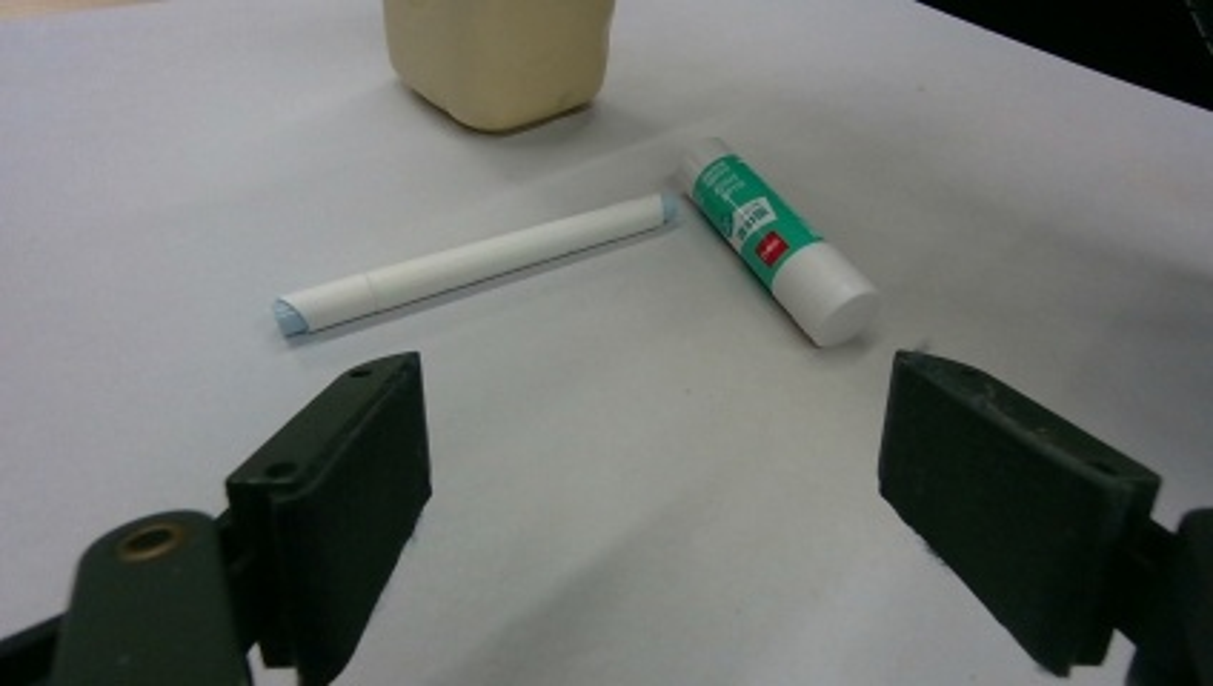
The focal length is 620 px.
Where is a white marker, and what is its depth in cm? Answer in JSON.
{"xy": [364, 292], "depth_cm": 19.0}
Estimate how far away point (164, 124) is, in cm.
25.5
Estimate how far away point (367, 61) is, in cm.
31.4
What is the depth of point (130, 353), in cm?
17.6
